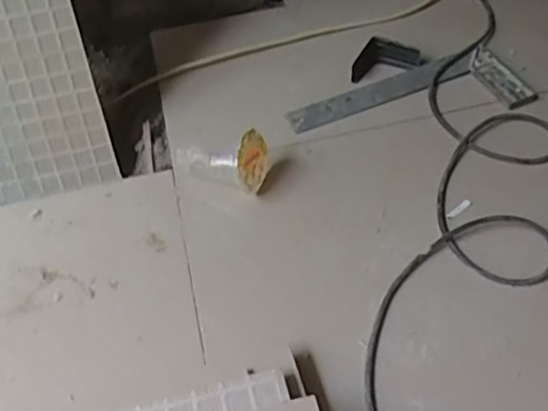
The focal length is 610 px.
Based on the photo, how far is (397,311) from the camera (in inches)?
24.18

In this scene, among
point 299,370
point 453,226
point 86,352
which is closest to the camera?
point 299,370

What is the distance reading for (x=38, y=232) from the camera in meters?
0.709

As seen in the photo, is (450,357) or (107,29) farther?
(107,29)

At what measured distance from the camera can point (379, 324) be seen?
60.8 centimetres

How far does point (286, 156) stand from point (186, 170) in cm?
12.5

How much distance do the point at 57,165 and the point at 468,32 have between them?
24.02 inches

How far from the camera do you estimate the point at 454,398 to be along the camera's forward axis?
22.03 inches

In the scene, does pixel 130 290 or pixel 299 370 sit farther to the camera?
pixel 130 290

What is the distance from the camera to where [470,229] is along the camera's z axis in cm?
66.9

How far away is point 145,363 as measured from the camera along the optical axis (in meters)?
0.608

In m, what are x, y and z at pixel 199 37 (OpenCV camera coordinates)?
(-0.125, -0.282, 1.027)

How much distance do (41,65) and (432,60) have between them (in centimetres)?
51.1

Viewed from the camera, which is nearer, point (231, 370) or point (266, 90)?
point (231, 370)

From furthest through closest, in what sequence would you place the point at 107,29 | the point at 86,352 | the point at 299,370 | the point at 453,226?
the point at 107,29 → the point at 453,226 → the point at 86,352 → the point at 299,370

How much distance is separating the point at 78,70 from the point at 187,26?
309 millimetres

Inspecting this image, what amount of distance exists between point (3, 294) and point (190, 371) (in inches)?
9.16

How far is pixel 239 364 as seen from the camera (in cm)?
59.4

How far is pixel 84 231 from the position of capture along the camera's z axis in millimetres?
705

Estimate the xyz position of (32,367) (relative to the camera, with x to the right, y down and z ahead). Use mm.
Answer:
(-240, 162, 612)

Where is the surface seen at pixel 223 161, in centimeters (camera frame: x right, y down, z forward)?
(-5.9, -5.1, 71.2)

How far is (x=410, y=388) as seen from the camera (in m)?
0.568

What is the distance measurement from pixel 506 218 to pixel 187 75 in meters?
0.462
